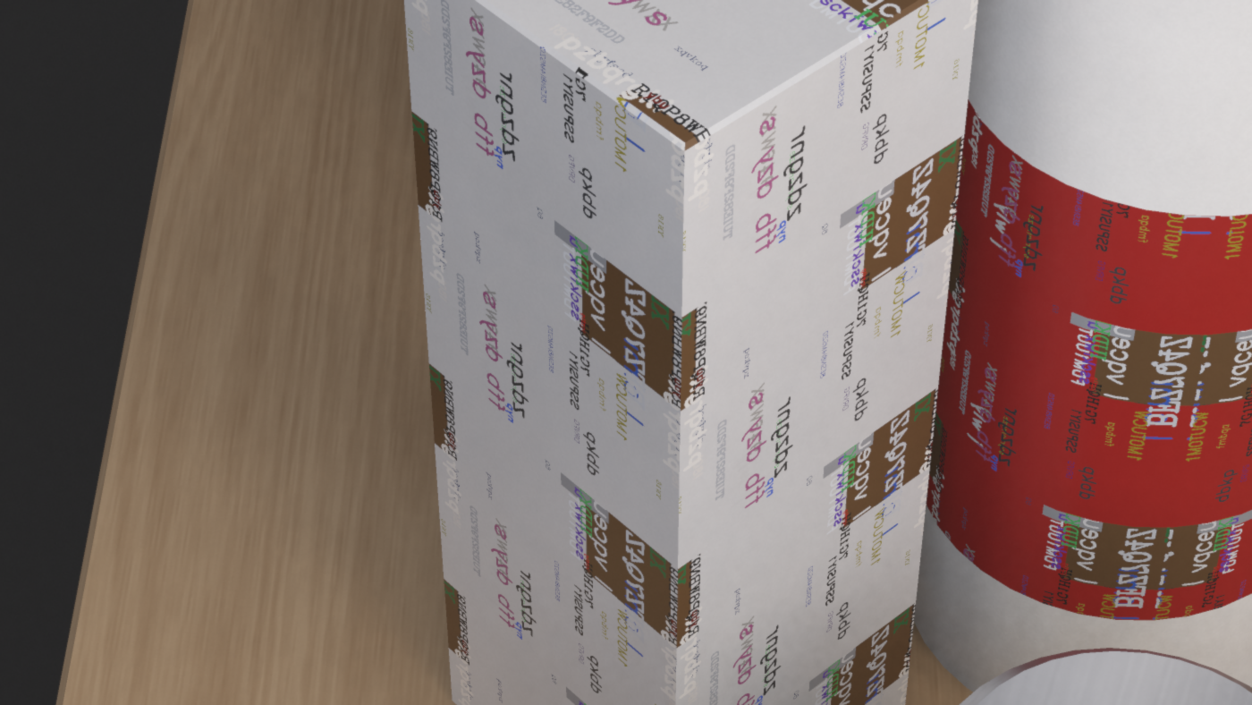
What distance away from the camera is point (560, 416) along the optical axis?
0.559 metres

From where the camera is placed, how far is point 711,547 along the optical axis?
55.7cm

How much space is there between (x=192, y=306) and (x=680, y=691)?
0.224m

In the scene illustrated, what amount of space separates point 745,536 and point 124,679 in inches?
6.91

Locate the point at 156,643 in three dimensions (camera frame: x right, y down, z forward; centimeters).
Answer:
(-10.5, 6.5, 67.9)

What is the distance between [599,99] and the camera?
49.3 centimetres

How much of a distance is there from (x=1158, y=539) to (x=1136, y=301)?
0.067 m

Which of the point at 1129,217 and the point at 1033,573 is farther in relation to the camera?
the point at 1033,573

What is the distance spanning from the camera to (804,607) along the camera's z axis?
59.7 cm

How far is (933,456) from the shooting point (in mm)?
642

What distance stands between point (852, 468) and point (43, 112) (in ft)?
4.070

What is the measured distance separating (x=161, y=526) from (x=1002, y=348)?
216mm

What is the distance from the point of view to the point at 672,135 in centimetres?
48.2

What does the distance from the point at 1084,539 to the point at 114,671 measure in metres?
0.218

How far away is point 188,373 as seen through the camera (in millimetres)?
738

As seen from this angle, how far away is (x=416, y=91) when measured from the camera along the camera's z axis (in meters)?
0.539

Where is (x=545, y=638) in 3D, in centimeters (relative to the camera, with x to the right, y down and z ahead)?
(-1.6, 5.8, 61.3)

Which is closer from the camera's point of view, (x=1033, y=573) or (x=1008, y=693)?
(x=1008, y=693)

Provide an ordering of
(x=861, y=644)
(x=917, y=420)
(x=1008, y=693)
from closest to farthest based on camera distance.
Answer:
(x=1008, y=693) → (x=917, y=420) → (x=861, y=644)

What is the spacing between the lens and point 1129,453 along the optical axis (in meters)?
0.596

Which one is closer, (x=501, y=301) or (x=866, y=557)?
(x=501, y=301)

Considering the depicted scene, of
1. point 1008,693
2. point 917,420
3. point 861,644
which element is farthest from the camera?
point 861,644

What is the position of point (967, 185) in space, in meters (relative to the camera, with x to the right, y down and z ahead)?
(0.066, -0.032, 0.583)
